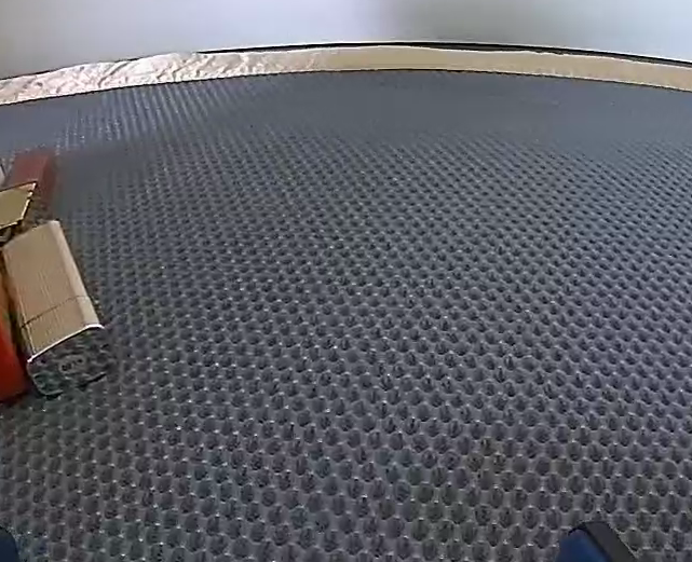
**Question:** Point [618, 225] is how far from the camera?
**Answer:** 8.9in

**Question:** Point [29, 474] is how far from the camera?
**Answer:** 6.3in

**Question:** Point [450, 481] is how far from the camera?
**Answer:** 5.9in

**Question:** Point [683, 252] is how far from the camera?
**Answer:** 8.3in

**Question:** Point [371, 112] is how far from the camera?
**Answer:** 12.6in

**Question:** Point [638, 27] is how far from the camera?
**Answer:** 15.6in

